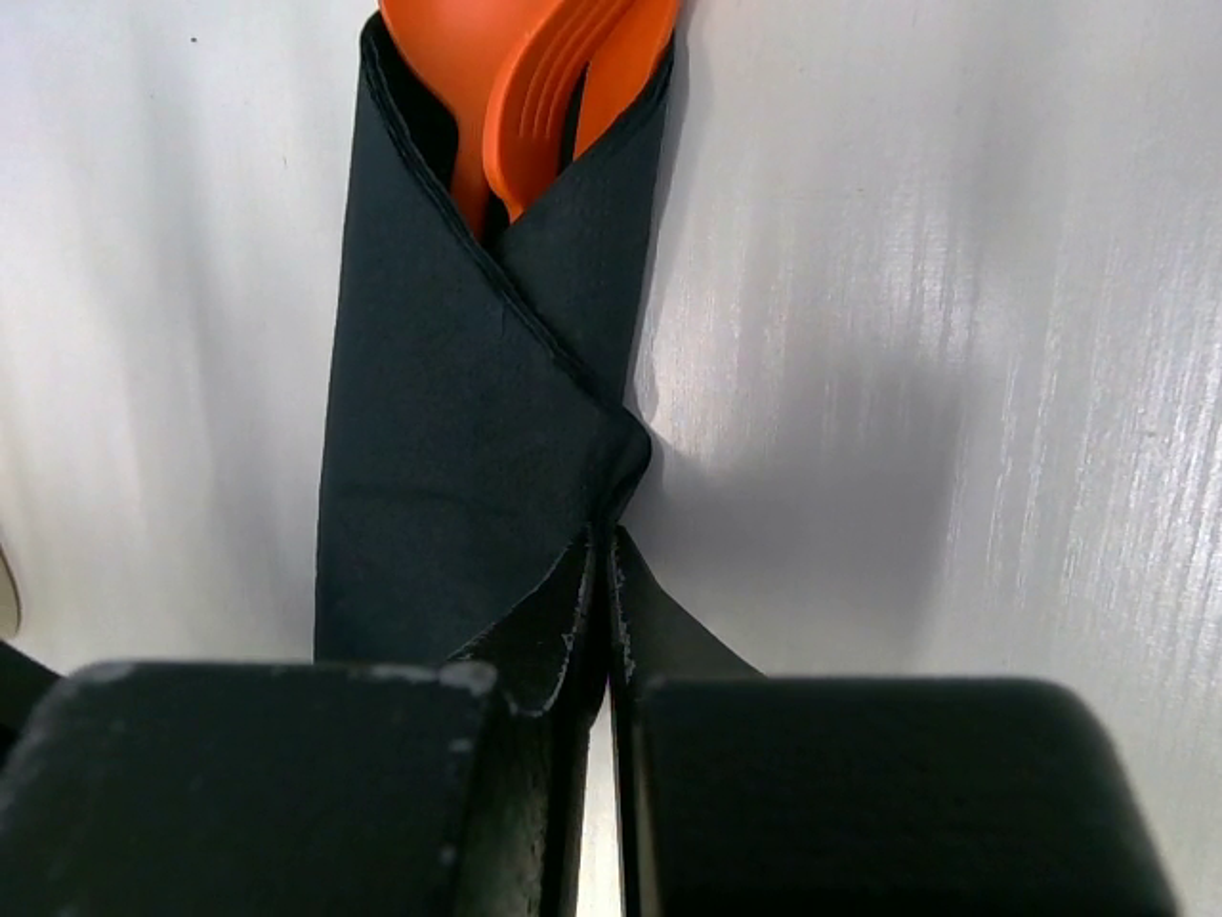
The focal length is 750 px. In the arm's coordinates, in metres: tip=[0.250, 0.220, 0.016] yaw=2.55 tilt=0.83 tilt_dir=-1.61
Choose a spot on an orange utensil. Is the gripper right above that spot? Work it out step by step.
Orange utensil: pixel (531, 90)
Going straight down, the gripper lands at: (609, 542)
Error right in the picture: about -0.006 m
Error up in the picture: about 0.082 m
Picture right, in the arm's axes = (cos(yaw), sin(yaw)) = (cos(2.55), sin(2.55)) = (-0.830, 0.558)
Picture up, in the arm's axes = (-sin(yaw), cos(yaw)) = (-0.558, -0.830)
Move = error right * picture right + error up * picture up = -0.006 * (-0.830, 0.558) + 0.082 * (-0.558, -0.830) = (-0.041, -0.071) m
New position = tip + move = (0.250, 0.220) + (-0.041, -0.071) = (0.209, 0.149) m
Distance to move = sqrt((-0.041)^2 + (-0.071)^2) = 0.082 m
Lined up (within 0.02 m)? 0.082 >= 0.02, so no
